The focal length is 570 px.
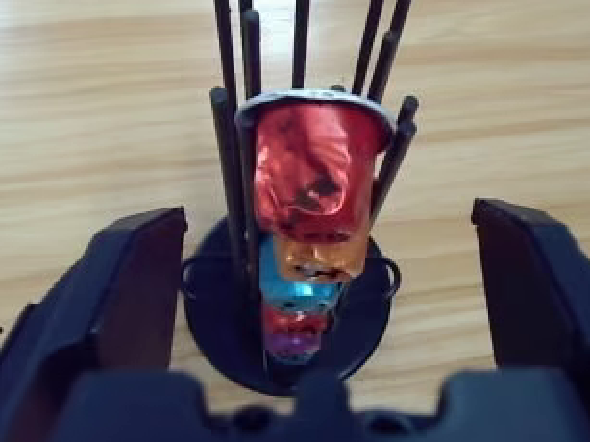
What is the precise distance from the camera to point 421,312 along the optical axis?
0.309 meters

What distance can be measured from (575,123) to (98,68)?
0.305 metres

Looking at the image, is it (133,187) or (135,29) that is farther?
(135,29)

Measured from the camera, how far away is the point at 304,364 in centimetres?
28.3

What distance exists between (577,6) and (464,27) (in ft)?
0.299

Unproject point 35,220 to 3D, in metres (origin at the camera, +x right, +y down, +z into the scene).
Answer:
(-0.141, 0.000, 0.318)

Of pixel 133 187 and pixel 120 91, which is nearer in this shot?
pixel 133 187

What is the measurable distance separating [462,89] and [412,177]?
3.03 inches

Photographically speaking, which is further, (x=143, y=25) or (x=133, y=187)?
(x=143, y=25)

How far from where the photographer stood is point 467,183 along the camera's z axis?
0.343 metres

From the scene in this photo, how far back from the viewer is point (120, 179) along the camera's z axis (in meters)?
0.330

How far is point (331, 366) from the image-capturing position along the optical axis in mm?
286

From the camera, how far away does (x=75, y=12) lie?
0.376 metres

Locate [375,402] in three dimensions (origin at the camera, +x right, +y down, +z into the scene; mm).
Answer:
(42, 93, 289)

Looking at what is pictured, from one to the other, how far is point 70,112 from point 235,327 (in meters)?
0.166

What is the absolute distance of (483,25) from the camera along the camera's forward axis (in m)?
0.395

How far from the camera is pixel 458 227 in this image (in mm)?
331

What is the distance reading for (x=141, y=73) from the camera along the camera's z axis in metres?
0.360

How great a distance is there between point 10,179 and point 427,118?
24.8 cm

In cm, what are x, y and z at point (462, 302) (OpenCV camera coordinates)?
(9.3, 4.5, 31.3)

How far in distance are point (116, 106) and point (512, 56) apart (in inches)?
10.27
